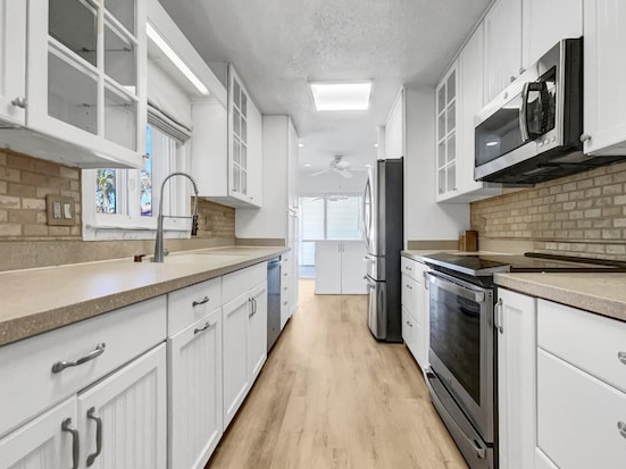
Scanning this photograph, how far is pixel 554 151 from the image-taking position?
1414 mm

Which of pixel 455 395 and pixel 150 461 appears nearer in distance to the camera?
pixel 150 461

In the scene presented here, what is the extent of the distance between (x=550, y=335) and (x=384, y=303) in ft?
7.81

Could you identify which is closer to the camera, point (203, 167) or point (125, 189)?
point (125, 189)

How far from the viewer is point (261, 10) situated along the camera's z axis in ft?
7.80

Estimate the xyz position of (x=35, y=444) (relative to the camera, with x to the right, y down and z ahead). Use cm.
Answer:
(-50, 38, 63)

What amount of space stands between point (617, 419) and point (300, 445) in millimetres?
1345

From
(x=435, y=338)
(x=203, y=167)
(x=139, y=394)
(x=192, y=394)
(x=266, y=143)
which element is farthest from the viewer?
(x=266, y=143)

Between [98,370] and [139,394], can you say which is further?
[139,394]

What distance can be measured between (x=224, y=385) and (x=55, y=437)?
3.37 ft

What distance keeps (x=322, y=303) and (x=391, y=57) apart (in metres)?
3.63

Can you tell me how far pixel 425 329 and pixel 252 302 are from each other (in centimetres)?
121

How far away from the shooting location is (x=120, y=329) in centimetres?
88

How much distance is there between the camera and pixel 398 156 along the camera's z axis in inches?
152

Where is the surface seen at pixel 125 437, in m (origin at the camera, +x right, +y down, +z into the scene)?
(-0.49, 0.53, 0.90)

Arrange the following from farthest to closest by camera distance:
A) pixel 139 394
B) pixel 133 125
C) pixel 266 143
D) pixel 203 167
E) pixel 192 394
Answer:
1. pixel 266 143
2. pixel 203 167
3. pixel 133 125
4. pixel 192 394
5. pixel 139 394

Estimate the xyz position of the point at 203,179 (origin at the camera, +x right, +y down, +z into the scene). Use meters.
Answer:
(-0.91, -0.45, 2.94)

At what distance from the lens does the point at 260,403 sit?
210 centimetres

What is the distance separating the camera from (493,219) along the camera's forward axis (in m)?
2.81

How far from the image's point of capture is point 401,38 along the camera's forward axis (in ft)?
8.61

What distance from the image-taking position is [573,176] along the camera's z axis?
178 centimetres

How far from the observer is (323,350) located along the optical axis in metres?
3.12

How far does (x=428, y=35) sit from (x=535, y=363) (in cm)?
247
